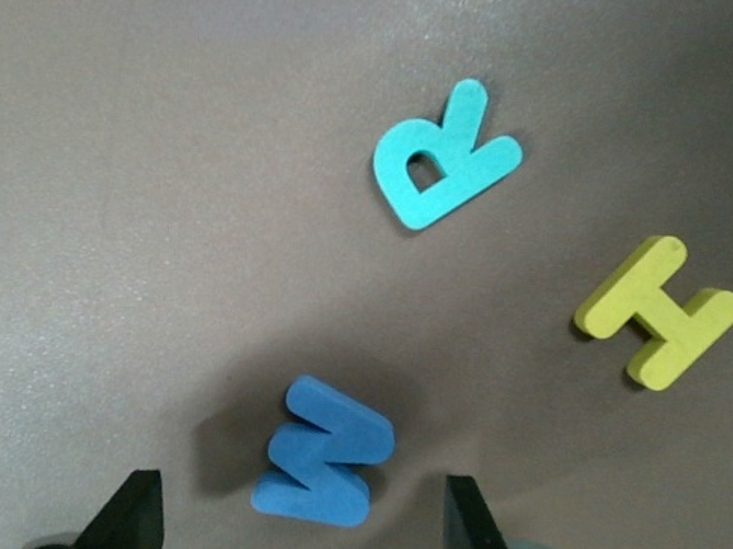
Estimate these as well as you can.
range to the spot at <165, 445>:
15.9 cm
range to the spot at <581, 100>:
15.1 cm
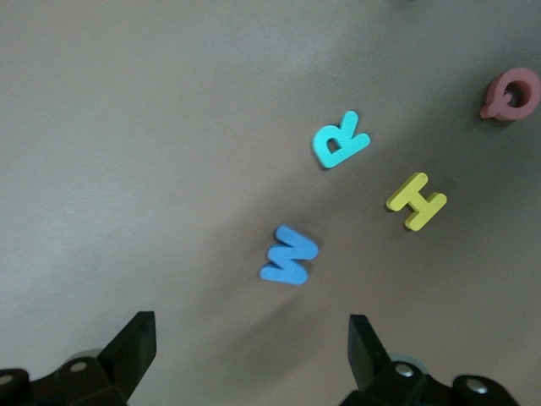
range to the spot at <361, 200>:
22.4 cm
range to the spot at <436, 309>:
24.2 cm
